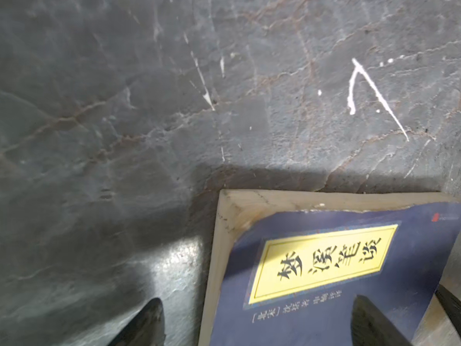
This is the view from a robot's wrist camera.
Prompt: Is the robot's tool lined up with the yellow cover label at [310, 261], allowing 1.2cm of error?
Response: No

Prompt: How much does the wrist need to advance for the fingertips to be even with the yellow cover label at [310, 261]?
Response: Estimated 3cm.

